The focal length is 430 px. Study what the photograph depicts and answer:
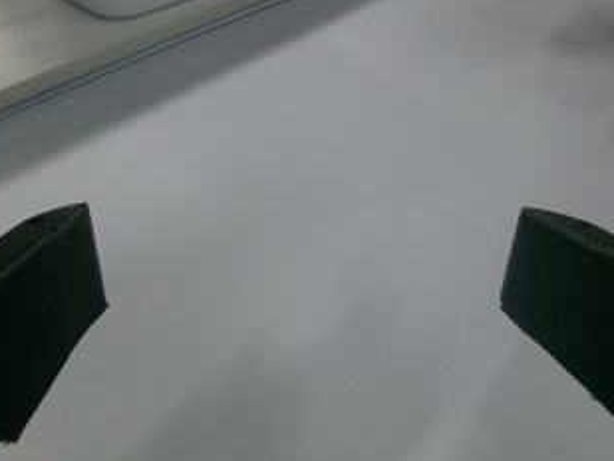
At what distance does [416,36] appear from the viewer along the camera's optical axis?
0.955ft

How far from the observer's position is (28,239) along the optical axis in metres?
0.071

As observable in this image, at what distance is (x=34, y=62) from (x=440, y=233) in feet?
0.720

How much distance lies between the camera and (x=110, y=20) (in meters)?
0.248

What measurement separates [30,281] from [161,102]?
0.586ft

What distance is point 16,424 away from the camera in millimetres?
63

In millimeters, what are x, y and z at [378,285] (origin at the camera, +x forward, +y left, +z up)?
(162, -26, -20)

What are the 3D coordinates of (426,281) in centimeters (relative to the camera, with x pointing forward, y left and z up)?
(16.5, -4.4, -1.9)

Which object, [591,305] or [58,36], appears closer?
[591,305]

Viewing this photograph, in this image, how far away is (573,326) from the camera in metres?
0.083

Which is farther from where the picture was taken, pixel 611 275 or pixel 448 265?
pixel 448 265

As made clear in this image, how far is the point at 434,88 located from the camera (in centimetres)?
25.2

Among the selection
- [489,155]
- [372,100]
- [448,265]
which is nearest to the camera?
[448,265]

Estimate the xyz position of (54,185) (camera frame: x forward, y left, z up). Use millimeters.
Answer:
(179, 110, 20)

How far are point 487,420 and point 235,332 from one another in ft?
0.270

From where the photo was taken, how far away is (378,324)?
0.151 meters

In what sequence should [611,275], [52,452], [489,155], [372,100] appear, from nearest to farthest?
[611,275] < [52,452] < [489,155] < [372,100]

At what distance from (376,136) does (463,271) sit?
0.276ft

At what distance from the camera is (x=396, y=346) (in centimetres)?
14.6

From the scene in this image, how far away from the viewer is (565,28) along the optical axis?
0.312 meters

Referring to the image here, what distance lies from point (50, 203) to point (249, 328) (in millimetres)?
103

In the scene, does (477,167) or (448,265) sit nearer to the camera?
(448,265)

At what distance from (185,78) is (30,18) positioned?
0.106 metres
